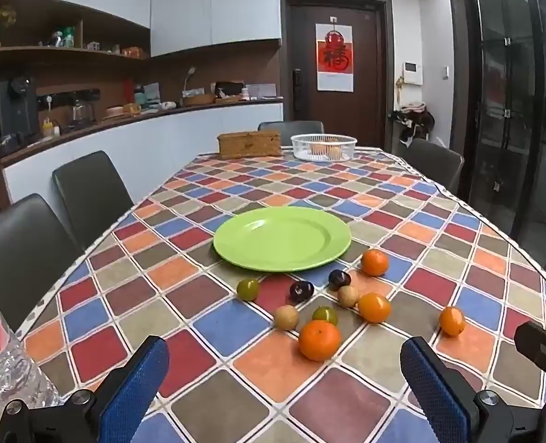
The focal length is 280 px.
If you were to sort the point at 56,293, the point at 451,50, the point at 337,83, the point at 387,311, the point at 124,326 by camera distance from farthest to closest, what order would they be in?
1. the point at 337,83
2. the point at 451,50
3. the point at 56,293
4. the point at 124,326
5. the point at 387,311

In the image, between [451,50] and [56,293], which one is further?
[451,50]

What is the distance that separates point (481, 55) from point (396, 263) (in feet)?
6.728

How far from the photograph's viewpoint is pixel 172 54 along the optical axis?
73.12 inches

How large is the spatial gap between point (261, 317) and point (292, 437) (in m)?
0.150

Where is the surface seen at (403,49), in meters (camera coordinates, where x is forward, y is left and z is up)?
(1.990, -1.123, 1.592)

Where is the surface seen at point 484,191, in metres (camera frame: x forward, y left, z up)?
(1.569, -1.475, 0.265)

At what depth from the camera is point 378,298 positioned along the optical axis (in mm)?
284

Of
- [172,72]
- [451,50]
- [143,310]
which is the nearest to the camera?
[143,310]

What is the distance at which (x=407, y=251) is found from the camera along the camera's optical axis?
0.421m

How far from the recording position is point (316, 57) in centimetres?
224.2

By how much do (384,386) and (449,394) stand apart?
186 millimetres

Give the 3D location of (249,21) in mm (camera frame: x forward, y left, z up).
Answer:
(1721, 189, 1517)

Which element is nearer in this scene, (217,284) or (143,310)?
(143,310)

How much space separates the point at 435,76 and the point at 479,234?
6.786ft

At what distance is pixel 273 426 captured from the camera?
0.183 m

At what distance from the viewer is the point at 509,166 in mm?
1275

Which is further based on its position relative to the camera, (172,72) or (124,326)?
(172,72)

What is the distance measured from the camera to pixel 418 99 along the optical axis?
2159 mm

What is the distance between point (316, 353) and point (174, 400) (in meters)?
0.140

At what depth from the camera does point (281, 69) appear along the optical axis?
2.138m

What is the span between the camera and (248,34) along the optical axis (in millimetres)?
1766

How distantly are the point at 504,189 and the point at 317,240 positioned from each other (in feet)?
5.510
